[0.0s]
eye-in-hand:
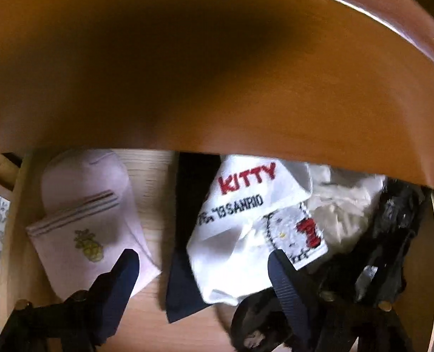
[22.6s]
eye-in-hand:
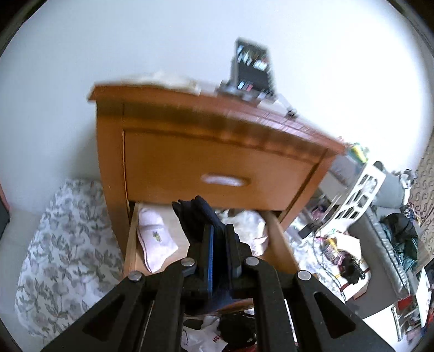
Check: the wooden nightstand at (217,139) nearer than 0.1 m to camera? Nope
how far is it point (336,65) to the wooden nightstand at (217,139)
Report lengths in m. 0.779 m
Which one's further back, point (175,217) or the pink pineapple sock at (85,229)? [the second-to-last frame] Point (175,217)
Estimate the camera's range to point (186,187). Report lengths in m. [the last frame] 0.308 m
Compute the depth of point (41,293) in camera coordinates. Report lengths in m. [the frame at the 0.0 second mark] 0.103 m
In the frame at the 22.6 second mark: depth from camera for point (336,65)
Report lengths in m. 0.514 m
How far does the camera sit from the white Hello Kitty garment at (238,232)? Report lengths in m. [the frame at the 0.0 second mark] 0.128 m
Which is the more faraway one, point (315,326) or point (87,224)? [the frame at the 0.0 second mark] Point (87,224)
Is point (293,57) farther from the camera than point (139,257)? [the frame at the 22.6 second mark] Yep
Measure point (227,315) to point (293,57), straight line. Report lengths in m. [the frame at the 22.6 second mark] 0.875 m
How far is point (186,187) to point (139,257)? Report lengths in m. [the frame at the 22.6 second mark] 0.184 m
